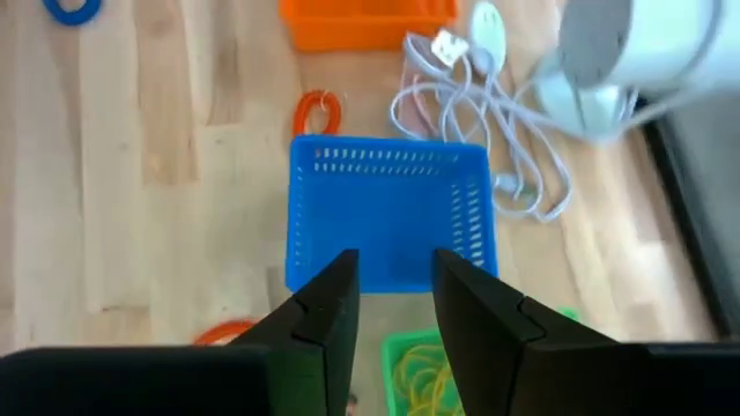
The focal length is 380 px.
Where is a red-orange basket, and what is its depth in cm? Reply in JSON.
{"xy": [332, 24], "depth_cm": 31.6}
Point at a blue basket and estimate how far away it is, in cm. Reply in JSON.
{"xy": [389, 197], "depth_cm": 33.5}
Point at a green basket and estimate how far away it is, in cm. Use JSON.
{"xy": [401, 341], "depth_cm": 26.0}
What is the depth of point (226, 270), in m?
0.30
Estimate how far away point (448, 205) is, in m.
0.34
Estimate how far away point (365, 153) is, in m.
0.30
